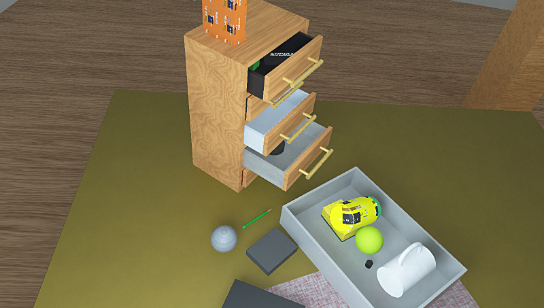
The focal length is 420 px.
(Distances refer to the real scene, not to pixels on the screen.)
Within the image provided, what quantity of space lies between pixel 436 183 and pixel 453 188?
2.08 inches

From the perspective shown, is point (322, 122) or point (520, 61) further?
point (520, 61)

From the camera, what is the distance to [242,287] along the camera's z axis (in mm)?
932

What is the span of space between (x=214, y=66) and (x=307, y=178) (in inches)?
14.26

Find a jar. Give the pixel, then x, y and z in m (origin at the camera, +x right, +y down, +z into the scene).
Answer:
[354,213], at (0.196, 0.142, 0.989)

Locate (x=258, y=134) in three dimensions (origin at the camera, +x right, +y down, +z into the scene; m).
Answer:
(-0.032, -0.046, 1.000)

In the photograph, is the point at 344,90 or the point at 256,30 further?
the point at 344,90

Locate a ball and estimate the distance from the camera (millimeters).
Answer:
[224, 238], 993 millimeters

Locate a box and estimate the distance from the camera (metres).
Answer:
[271, 251], 1.025 metres

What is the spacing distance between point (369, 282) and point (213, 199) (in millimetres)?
459

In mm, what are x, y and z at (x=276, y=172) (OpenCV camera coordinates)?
(11, 46, 1043)

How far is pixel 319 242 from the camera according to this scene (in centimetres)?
107.6

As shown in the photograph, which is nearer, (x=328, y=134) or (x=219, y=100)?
(x=219, y=100)

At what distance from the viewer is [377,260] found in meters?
1.054

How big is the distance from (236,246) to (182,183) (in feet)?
0.825

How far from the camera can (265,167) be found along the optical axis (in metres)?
1.058

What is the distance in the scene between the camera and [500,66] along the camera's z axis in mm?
2386

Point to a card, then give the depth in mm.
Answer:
[276, 58], 1031 mm

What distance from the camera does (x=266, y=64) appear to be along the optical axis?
1009 mm

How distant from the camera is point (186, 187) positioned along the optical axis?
45.84 inches

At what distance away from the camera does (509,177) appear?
130.4 cm
